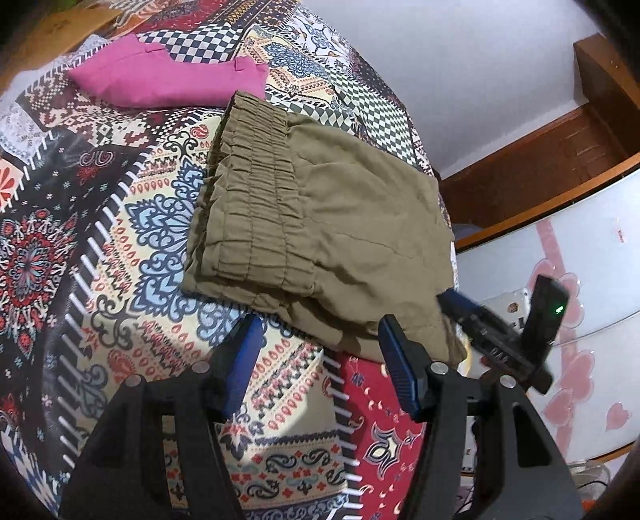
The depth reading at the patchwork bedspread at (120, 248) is 96 mm.
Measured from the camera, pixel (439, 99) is 1380 mm away.
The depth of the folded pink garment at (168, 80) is 174 mm.
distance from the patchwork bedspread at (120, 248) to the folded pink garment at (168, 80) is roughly 211 mm
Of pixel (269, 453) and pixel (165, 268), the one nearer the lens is pixel (269, 453).
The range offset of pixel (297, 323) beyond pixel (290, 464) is 42 mm.
